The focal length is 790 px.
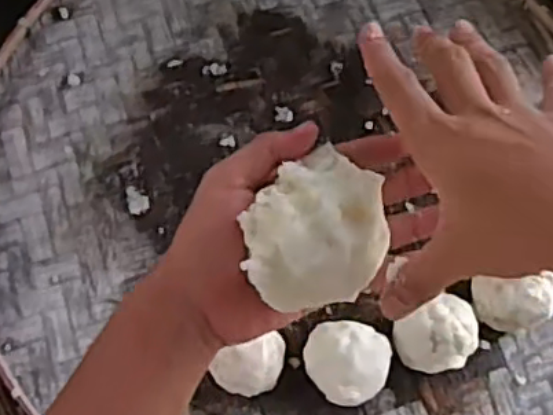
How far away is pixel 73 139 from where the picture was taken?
846mm

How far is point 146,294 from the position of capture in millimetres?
428

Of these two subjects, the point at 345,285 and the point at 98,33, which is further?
the point at 98,33

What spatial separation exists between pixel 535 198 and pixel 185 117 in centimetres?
56.8

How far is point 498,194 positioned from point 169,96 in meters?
0.570

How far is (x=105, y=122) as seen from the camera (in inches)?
33.62

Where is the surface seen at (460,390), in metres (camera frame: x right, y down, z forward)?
(0.180, 0.181, 0.792)

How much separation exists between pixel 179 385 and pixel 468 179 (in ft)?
0.611

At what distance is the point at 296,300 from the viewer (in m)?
0.421

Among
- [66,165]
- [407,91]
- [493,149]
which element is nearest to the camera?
[493,149]

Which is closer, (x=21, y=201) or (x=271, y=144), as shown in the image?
(x=271, y=144)

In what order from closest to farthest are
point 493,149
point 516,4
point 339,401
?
point 493,149, point 339,401, point 516,4

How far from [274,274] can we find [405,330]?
0.399 meters

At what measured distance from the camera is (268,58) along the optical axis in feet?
2.951

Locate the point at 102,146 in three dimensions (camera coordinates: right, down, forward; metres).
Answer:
(-0.191, -0.067, 0.851)

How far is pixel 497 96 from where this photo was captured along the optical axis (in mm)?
416

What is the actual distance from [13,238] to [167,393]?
0.439 metres

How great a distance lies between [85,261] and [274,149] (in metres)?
0.419

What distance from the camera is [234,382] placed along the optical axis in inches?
29.24

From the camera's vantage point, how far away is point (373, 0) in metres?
0.941

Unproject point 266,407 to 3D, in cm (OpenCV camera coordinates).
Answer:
(-1.0, 19.5, 77.4)

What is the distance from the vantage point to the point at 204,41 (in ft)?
2.944

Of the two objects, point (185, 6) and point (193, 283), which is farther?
point (185, 6)
